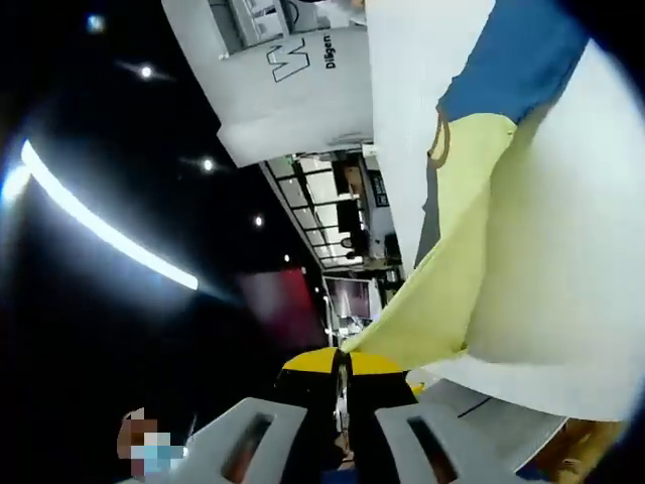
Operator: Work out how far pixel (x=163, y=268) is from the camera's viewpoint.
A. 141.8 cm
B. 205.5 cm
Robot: A
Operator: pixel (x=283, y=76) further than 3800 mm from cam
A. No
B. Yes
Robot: A
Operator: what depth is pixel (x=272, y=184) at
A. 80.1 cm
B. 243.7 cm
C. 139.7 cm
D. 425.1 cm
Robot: D
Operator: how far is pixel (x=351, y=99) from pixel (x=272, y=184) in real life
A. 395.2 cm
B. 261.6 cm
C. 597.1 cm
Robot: B
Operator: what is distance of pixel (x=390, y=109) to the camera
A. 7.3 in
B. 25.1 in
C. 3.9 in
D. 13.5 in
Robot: B
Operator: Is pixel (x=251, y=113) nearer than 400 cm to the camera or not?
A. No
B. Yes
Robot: B
